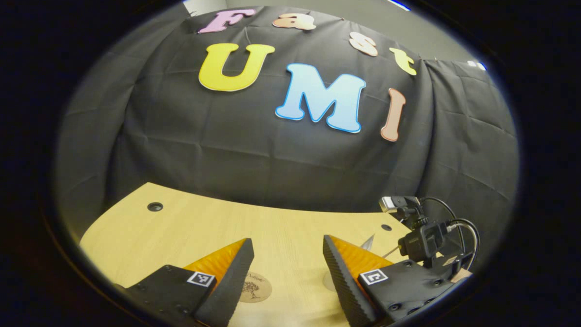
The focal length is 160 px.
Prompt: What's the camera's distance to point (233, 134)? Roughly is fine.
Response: 67 cm

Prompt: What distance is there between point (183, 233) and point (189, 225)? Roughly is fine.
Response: 5 cm

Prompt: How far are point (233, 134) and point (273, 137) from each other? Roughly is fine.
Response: 19 cm

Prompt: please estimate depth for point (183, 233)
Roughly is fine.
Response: 31 cm

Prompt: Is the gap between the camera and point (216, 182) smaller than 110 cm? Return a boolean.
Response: true

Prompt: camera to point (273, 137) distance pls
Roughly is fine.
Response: 70 cm

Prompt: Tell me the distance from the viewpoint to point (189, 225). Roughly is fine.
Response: 36 cm

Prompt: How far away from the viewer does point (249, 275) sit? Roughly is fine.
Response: 25 cm

